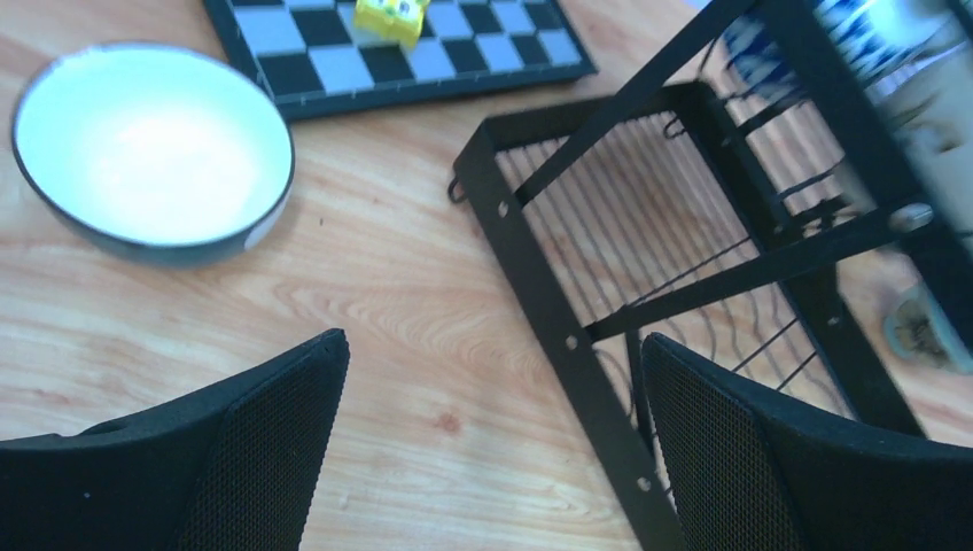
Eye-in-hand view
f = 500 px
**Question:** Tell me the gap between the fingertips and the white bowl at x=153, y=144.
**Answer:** Approx. 9.2 inches

